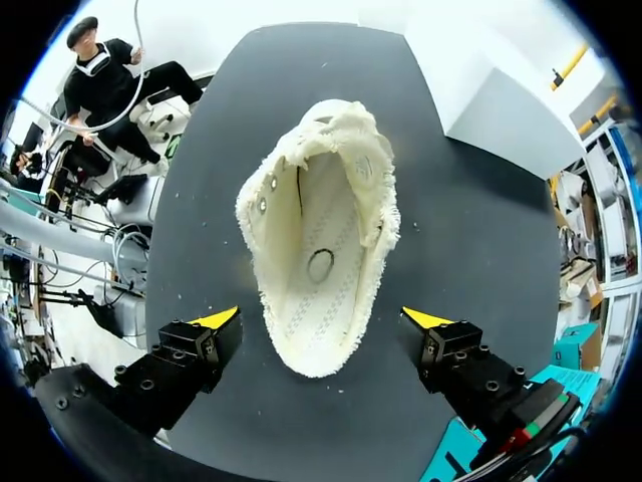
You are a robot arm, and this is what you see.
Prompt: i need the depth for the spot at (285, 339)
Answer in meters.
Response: Roughly 0.155 m.

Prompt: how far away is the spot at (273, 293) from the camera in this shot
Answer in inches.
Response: Estimated at 5.8 in.

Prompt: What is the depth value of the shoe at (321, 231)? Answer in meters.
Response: That's 0.199 m.

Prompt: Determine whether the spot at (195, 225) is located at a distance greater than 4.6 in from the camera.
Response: Yes

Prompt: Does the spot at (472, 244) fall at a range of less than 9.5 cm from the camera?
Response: No

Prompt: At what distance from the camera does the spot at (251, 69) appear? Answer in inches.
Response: 10.6 in.

